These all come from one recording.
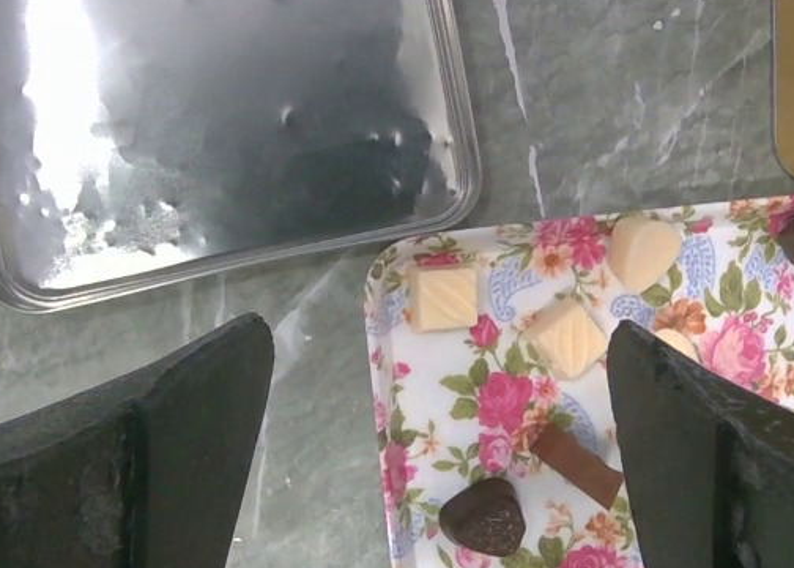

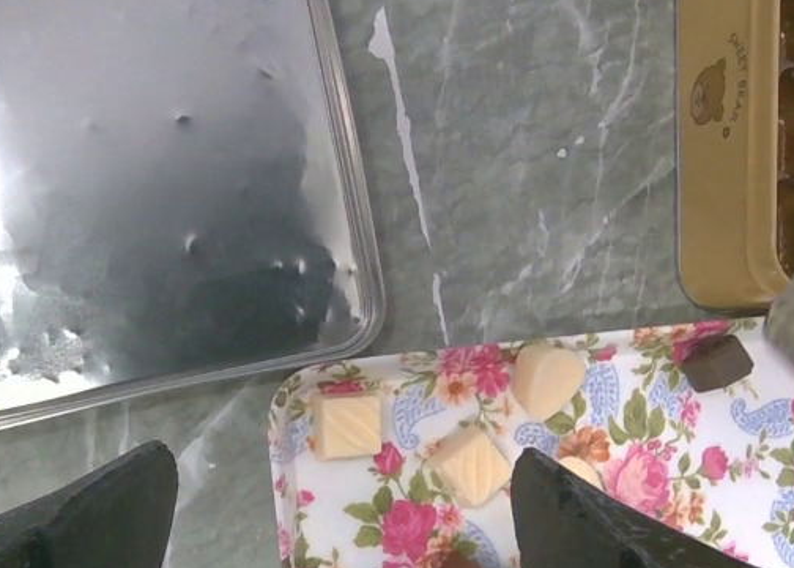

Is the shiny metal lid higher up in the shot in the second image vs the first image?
no
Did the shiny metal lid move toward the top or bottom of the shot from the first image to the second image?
bottom
